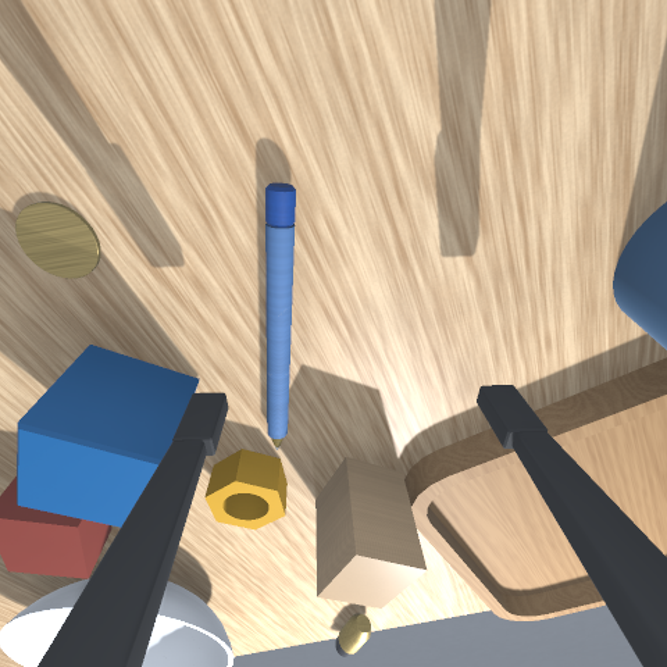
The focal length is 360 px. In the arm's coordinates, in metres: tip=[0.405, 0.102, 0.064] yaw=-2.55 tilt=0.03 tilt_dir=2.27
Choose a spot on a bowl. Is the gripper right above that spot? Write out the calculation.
Bowl: at (164, 641)
Where the gripper would land: (344, 347)
Offset right in the image: about -0.125 m
Offset up in the image: about -0.244 m
Image right, in the arm's axes = (cos(yaw), sin(yaw)) = (cos(-2.55), sin(-2.55)) = (-0.830, -0.558)
Image up, in the arm's axes = (-sin(yaw), cos(yaw)) = (0.558, -0.830)
Move = offset right * image right + offset up * image up = -0.125 * (-0.830, -0.558) + (-0.244) * (0.558, -0.830) = (-0.032, 0.272) m
Target = tip + move = (0.405, 0.102) + (-0.032, 0.272) = (0.373, 0.374) m
Distance to move = sqrt((-0.032)^2 + 0.272^2) = 0.274 m
Lined up (within 0.02 m)? 0.274 >= 0.02, so no
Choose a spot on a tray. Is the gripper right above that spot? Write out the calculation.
Tray: at (638, 464)
Where the gripper would land: (344, 347)
Offset right in the image: about 0.138 m
Offset up in the image: about -0.069 m
Image right, in the arm's axes = (cos(yaw), sin(yaw)) = (cos(-2.55), sin(-2.55)) = (-0.830, -0.558)
Image up, in the arm's axes = (-sin(yaw), cos(yaw)) = (0.558, -0.830)
Move = offset right * image right + offset up * image up = 0.138 * (-0.830, -0.558) + (-0.069) * (0.558, -0.830) = (-0.153, -0.020) m
Target = tip + move = (0.405, 0.102) + (-0.153, -0.020) = (0.252, 0.082) m
Distance to move = sqrt((-0.153)^2 + (-0.020)^2) = 0.154 m
Lined up (within 0.02 m)? 0.154 >= 0.02, so no
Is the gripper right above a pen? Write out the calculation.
Pen: at (278, 303)
Where the gripper would land: (344, 347)
Offset right in the image: about -0.022 m
Offset up in the image: about 0.024 m
Image right, in the arm's axes = (cos(yaw), sin(yaw)) = (cos(-2.55), sin(-2.55)) = (-0.830, -0.558)
Image up, in the arm's axes = (-sin(yaw), cos(yaw)) = (0.558, -0.830)
Move = offset right * image right + offset up * image up = -0.022 * (-0.830, -0.558) + 0.024 * (0.558, -0.830) = (0.032, -0.008) m
Target = tip + move = (0.405, 0.102) + (0.032, -0.008) = (0.437, 0.094) m
Distance to move = sqrt(0.032^2 + (-0.008)^2) = 0.033 m
Lined up (within 0.02 m)? 0.033 >= 0.02, so no
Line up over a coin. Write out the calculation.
Coin: at (57, 239)
Where the gripper would land: (344, 347)
Offset right in the image: about -0.088 m
Offset up in the image: about 0.045 m
Image right, in the arm's axes = (cos(yaw), sin(yaw)) = (cos(-2.55), sin(-2.55)) = (-0.830, -0.558)
Image up, in the arm's axes = (-sin(yaw), cos(yaw)) = (0.558, -0.830)
Move = offset right * image right + offset up * image up = -0.088 * (-0.830, -0.558) + 0.045 * (0.558, -0.830) = (0.098, 0.012) m
Target = tip + move = (0.405, 0.102) + (0.098, 0.012) = (0.503, 0.114) m
Distance to move = sqrt(0.098^2 + 0.012^2) = 0.099 m
Lined up before the move (within 0.02 m)? 0.099 >= 0.02, so no
